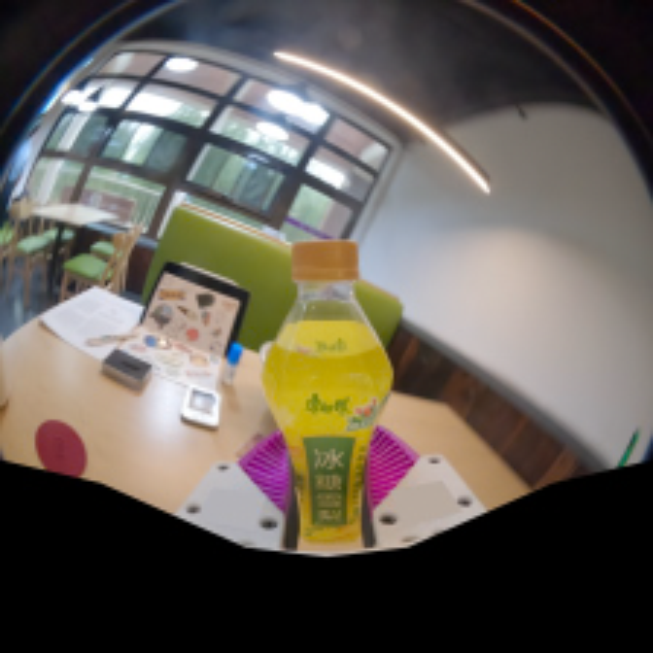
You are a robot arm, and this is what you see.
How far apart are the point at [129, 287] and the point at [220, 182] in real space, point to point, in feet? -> I'd say 5.0 feet.
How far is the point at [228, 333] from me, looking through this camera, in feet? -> Estimated at 1.9 feet.
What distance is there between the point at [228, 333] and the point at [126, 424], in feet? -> About 1.2 feet.
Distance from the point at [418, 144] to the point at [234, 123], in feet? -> The distance is about 7.0 feet.
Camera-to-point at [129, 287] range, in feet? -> About 6.9 feet from the camera.
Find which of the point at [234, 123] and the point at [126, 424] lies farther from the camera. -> The point at [234, 123] is more distant.
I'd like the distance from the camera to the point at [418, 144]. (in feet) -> The depth is 7.4 feet.
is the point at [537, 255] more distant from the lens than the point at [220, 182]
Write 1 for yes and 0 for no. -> 0
